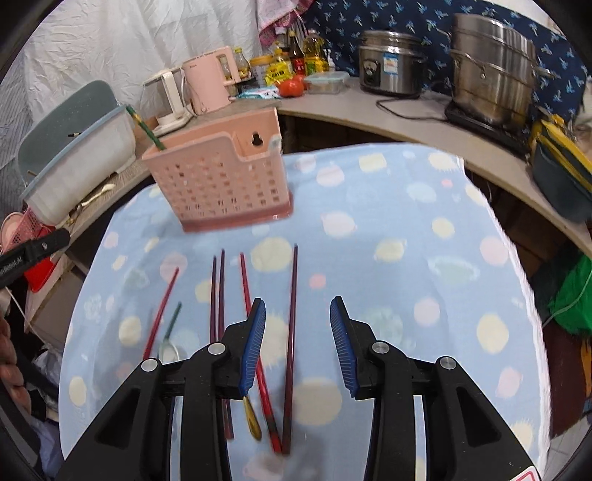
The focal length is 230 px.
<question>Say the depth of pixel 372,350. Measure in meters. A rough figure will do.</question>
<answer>Roughly 0.07 meters.</answer>
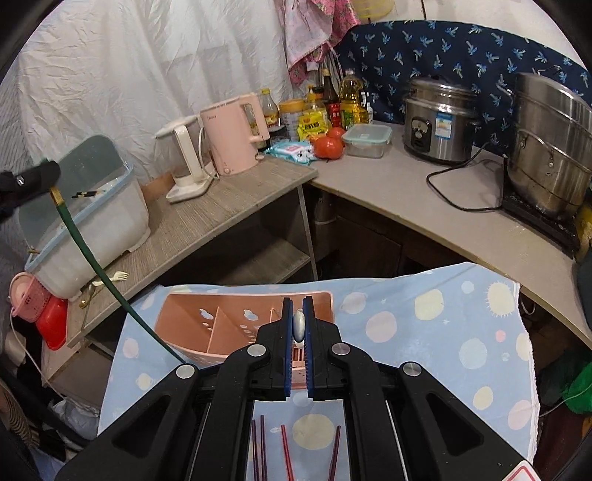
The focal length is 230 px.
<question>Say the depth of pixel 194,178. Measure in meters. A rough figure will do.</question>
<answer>Roughly 0.58 meters.</answer>
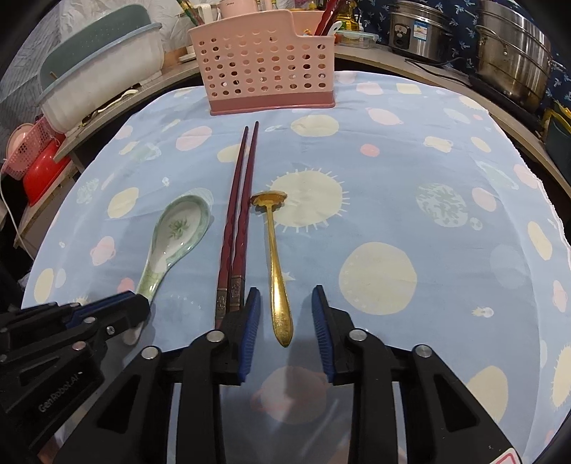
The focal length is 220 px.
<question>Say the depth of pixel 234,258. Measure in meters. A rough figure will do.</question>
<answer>Roughly 0.14 meters.</answer>
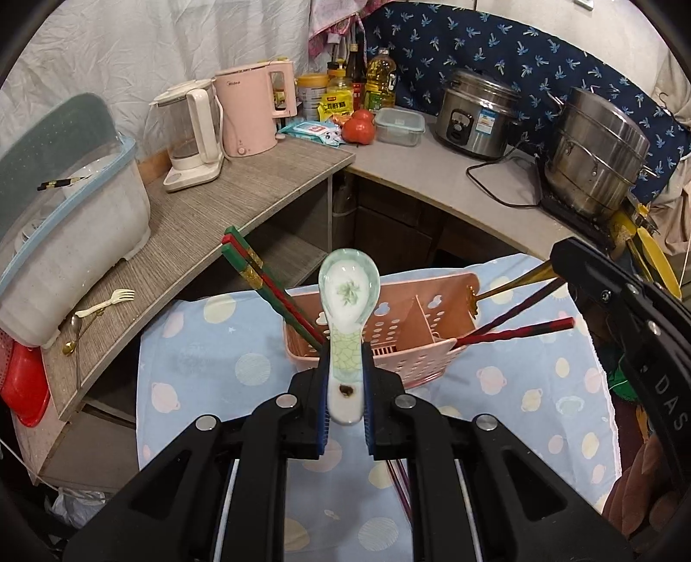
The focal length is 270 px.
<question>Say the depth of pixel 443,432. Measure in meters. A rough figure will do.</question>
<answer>Roughly 0.06 meters.</answer>
